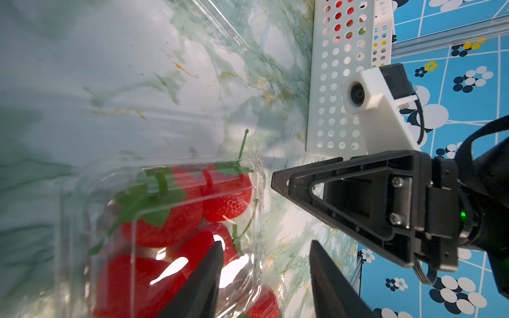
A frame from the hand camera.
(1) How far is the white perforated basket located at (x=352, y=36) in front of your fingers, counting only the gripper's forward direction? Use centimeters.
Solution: 20.0 centimeters
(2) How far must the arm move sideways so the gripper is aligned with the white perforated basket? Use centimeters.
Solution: Right: 11.4 centimeters
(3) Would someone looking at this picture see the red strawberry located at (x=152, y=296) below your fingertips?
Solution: Yes
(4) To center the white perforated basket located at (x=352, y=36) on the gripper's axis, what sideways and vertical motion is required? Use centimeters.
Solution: Right: 11.4 centimeters, then up: 10.5 centimeters
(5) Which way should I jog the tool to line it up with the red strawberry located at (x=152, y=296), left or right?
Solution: Left
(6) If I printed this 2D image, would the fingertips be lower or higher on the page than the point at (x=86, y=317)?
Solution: Higher
